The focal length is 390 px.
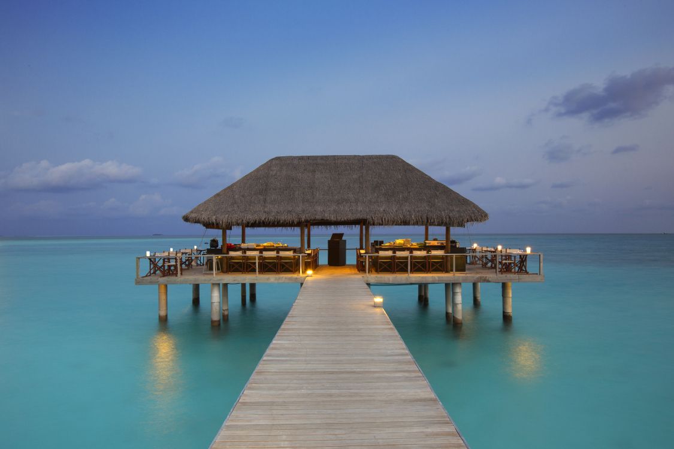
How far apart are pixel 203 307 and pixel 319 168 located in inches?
303

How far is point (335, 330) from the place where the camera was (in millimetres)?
6387

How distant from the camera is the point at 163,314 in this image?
44.0ft

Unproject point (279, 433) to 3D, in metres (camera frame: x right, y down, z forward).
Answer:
(-0.49, 1.78, 3.36)

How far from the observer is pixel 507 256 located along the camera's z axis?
11859 mm

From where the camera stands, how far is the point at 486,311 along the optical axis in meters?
15.6

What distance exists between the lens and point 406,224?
12.6m

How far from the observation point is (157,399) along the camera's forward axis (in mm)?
8164

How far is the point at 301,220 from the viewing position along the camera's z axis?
40.6 ft

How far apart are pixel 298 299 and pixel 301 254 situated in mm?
3157

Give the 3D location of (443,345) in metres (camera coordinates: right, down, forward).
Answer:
(3.04, 3.44, 11.26)

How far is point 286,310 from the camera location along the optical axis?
53.2 ft

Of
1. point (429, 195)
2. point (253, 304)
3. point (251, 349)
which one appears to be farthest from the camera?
point (253, 304)

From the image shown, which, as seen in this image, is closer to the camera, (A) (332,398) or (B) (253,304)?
(A) (332,398)

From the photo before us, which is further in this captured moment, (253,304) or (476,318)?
(253,304)

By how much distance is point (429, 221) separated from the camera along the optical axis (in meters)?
12.4

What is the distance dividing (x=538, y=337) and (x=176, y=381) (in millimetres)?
10427

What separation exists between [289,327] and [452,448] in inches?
152

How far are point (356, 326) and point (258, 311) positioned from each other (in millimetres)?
10253

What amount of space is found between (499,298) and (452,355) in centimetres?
975

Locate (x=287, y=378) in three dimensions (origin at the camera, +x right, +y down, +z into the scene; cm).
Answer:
(-57, 177, 453)

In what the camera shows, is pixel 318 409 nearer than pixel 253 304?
Yes

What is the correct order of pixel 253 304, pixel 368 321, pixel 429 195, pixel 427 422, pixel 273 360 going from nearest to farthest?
1. pixel 427 422
2. pixel 273 360
3. pixel 368 321
4. pixel 429 195
5. pixel 253 304
